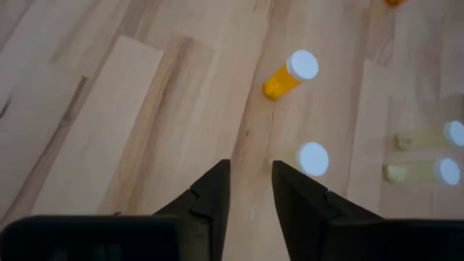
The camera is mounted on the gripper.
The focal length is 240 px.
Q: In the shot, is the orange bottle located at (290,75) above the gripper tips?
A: Yes.
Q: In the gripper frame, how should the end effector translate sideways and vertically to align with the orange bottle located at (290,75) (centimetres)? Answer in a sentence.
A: The sideways and vertical offset from the gripper's axis to the orange bottle located at (290,75) is 3.8 centimetres right and 3.3 centimetres up.
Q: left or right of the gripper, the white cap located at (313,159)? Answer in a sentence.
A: In this image, the white cap located at (313,159) sits on the gripper's right.
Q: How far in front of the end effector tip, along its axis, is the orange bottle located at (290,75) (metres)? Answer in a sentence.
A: The approach-axis offset between the TCP and the orange bottle located at (290,75) is 0.109 metres.
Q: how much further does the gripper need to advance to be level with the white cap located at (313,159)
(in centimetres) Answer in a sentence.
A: Measured along the approach axis, the fingertips are short of the white cap located at (313,159) by 6.6 centimetres.
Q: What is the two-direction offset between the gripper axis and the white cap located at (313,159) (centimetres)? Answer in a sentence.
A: The in-plane displacement from the gripper axis to the white cap located at (313,159) amounts to 5.1 centimetres right and 2.5 centimetres down.
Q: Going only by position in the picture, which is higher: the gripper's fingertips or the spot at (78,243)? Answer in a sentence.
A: In the picture, the gripper's fingertips appear higher than the spot at (78,243).
